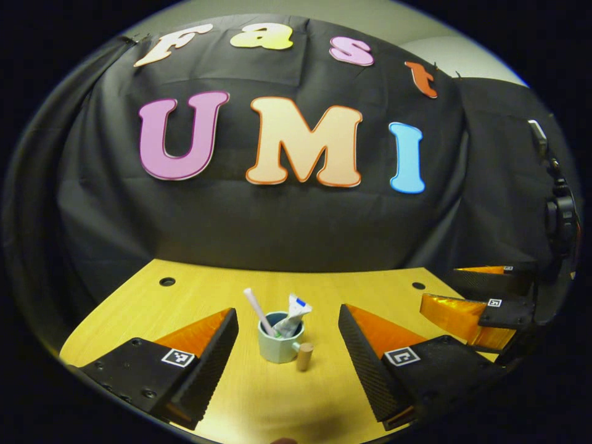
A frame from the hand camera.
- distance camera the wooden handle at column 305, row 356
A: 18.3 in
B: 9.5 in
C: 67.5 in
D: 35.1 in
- B: 9.5 in
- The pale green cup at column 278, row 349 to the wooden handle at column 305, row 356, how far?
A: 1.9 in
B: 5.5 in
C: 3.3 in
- A: 1.9 in
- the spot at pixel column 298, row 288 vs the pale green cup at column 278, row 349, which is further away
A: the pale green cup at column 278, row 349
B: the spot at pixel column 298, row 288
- B: the spot at pixel column 298, row 288
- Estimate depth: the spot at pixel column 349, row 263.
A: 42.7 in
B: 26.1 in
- B: 26.1 in
